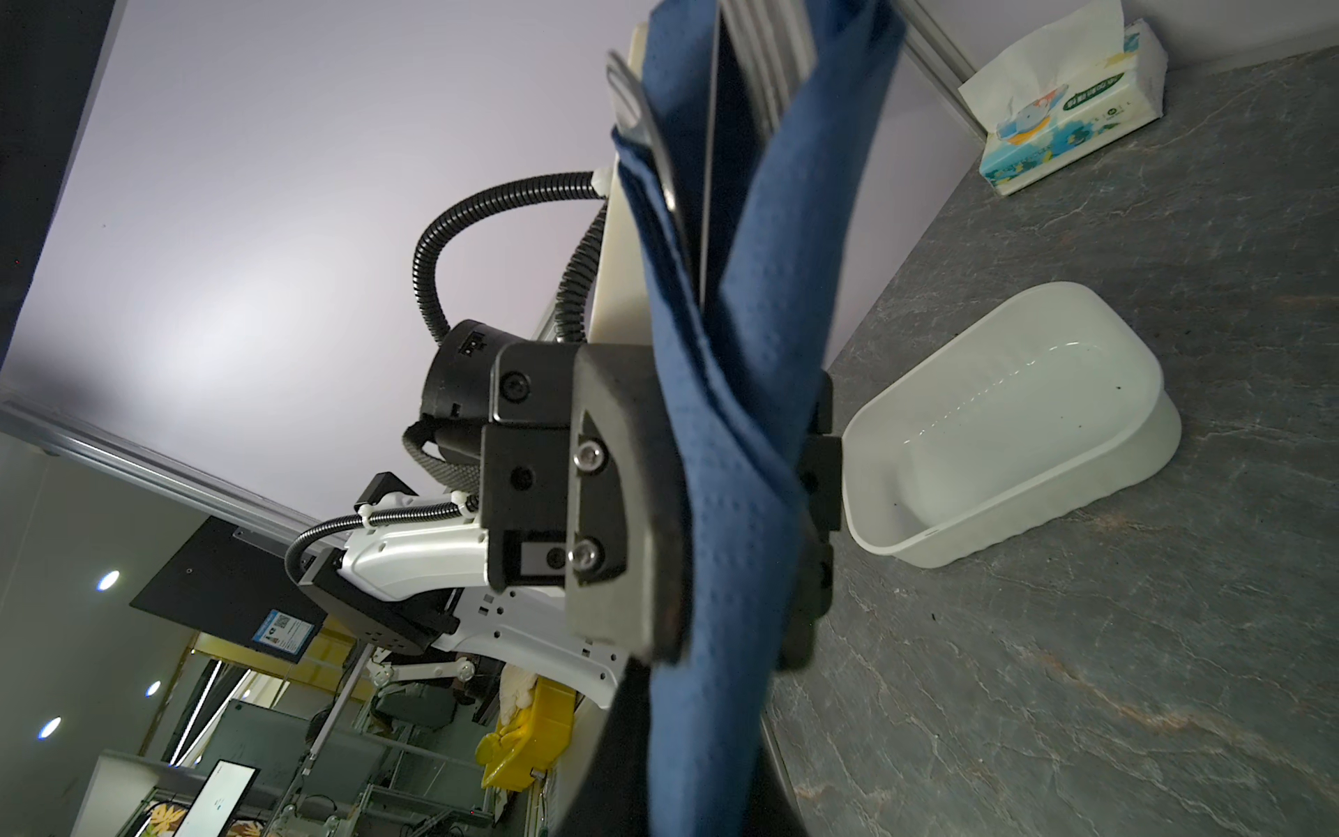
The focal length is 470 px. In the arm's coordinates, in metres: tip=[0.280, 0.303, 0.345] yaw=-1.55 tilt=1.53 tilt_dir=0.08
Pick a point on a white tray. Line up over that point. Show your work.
White tray: pixel (1029, 420)
Going straight down, the gripper lands: below the picture
Offset right in the picture ~ 0.073 m
Offset up in the picture ~ 0.284 m
Picture right, in the arm's axes = (cos(yaw), sin(yaw)) = (cos(-1.55), sin(-1.55)) = (0.021, -1.000)
Picture up, in the arm's axes = (-sin(yaw), cos(yaw)) = (1.000, 0.021)
Move = offset right * picture right + offset up * picture up = 0.073 * (0.021, -1.000) + 0.284 * (1.000, 0.021) = (0.286, -0.067) m
New position = tip + move = (0.280, 0.303) + (0.286, -0.067) = (0.566, 0.236) m
Length of the move = sqrt(0.286**2 + (-0.067)**2) = 0.294 m
Already lined up (within 0.02 m)? 0.294 >= 0.02, so no
